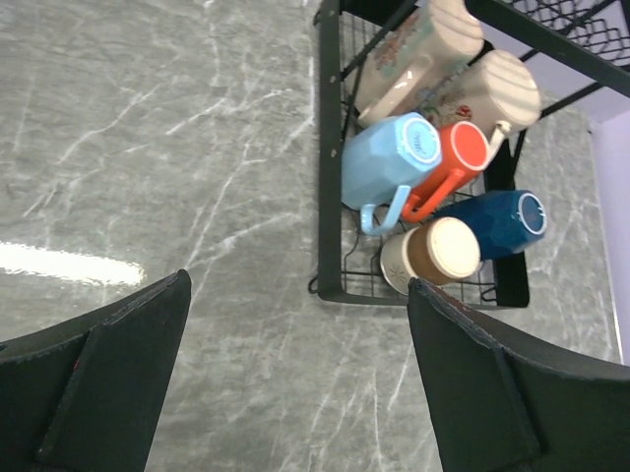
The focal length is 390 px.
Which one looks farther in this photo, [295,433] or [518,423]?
[295,433]

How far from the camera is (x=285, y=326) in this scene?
0.41 metres

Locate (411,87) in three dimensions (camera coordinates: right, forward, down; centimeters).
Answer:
(10.5, 41.1, -16.2)

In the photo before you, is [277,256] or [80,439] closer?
[80,439]

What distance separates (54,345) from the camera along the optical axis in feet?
0.26

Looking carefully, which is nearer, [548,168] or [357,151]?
[357,151]

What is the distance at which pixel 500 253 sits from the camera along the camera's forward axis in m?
0.44

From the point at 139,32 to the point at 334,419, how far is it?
0.47 m

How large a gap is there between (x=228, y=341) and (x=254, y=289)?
0.06 meters

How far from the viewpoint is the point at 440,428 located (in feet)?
0.36

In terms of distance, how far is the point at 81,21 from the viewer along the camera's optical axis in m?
0.39

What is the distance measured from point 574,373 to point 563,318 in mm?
678

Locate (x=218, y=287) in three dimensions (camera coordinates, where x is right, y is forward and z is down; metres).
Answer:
(-0.096, 0.387, 0.049)

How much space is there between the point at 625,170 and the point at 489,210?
0.58m

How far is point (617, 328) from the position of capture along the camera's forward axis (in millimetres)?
686

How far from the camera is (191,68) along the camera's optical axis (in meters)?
0.43

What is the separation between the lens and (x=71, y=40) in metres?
0.38

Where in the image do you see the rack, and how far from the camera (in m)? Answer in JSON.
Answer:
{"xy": [330, 147], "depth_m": 0.426}
